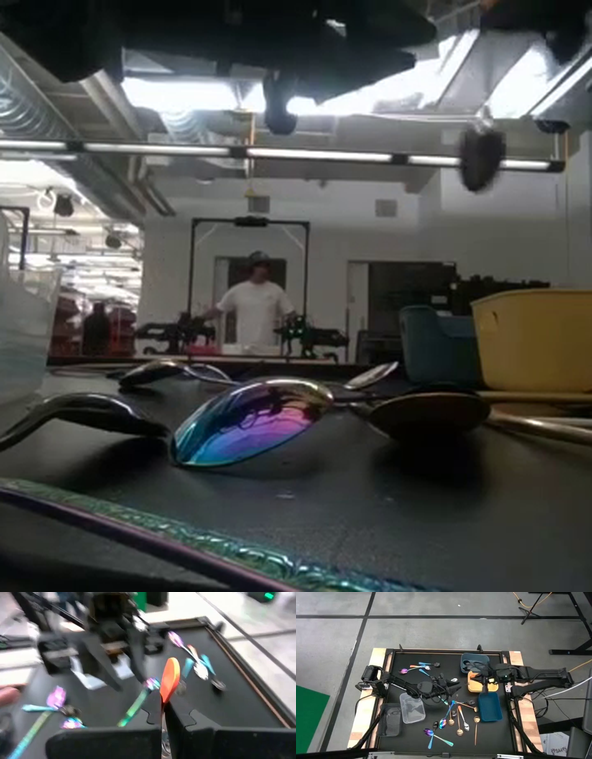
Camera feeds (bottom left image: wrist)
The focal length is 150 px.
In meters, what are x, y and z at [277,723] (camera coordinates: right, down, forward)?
(0.333, 0.122, 0.382)

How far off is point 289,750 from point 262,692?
509 millimetres

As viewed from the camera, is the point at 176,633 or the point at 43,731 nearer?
the point at 43,731

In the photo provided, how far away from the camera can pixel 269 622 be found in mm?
2234

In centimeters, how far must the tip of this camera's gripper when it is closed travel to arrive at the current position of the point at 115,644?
13.9

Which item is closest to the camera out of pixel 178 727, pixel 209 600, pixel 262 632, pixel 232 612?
pixel 178 727

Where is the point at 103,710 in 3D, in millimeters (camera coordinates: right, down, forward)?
(-126, 99, 430)

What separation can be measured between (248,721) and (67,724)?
47.4 centimetres

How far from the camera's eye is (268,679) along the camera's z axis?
1.482 meters

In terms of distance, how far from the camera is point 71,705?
446mm

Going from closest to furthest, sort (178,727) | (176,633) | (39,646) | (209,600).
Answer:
(178,727), (39,646), (176,633), (209,600)

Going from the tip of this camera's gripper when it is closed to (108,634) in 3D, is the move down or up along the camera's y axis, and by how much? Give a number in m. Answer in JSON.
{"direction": "up", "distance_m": 0.075}

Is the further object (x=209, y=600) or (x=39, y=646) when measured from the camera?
(x=209, y=600)

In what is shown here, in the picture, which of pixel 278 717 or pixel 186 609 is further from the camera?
pixel 186 609

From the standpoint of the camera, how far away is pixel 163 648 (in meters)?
0.260

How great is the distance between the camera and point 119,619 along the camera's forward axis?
0.727 feet

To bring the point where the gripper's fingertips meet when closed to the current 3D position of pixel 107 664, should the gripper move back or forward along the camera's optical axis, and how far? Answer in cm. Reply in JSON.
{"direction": "forward", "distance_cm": 6.6}

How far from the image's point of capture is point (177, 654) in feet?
1.935

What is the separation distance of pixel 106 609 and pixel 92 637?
0.049 metres

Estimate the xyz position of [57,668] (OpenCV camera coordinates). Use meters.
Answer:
(-0.122, -0.010, 0.203)

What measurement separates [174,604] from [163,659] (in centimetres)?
264.1

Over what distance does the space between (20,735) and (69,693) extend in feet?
0.518

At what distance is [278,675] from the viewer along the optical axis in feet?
4.957

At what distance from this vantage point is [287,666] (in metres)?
1.592

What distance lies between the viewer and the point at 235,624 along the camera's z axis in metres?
2.239

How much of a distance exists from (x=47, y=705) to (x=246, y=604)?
11.076ft

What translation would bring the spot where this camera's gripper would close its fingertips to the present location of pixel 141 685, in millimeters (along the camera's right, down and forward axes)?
(-31, 14, 379)
